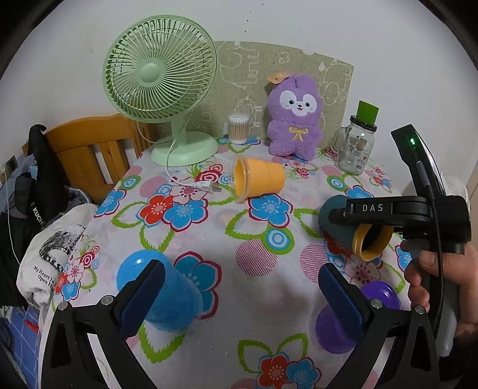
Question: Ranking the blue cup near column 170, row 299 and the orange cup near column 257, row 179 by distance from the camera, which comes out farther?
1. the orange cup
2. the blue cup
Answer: 1

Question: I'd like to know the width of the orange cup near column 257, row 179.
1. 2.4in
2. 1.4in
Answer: 1

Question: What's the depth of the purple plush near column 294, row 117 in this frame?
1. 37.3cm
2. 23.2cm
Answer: 1

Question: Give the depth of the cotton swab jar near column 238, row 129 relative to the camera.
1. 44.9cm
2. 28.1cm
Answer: 1

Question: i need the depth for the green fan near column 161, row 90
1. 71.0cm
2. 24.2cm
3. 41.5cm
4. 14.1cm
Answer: 2

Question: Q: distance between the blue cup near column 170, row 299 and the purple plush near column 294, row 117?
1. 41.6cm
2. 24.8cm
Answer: 1

